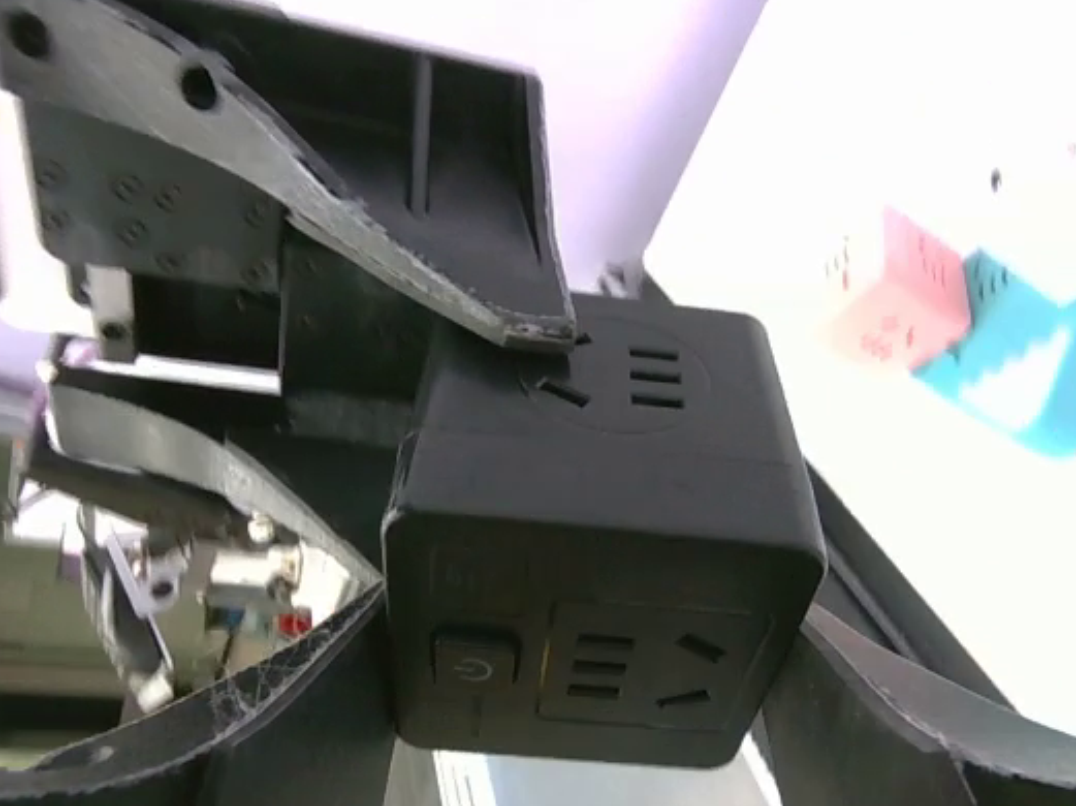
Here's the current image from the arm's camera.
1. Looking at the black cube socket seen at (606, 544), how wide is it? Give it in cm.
I'd put it at 5.4 cm.
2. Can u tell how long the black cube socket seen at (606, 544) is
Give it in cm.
Looks like 7.6 cm.
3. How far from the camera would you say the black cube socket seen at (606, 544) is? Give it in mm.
101 mm, roughly.
